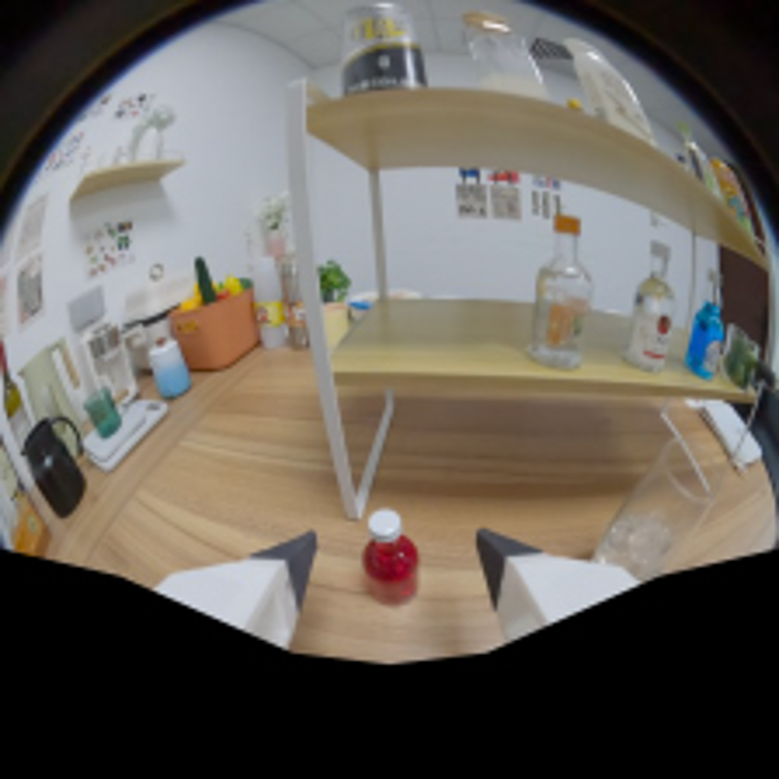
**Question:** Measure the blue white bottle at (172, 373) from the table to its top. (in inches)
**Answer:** 4.3 inches

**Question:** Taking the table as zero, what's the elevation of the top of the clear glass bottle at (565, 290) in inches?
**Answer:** 9.8 inches

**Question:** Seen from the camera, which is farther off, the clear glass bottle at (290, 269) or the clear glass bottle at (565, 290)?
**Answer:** The clear glass bottle at (290, 269)

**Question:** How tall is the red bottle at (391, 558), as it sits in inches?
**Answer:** 3.9 inches

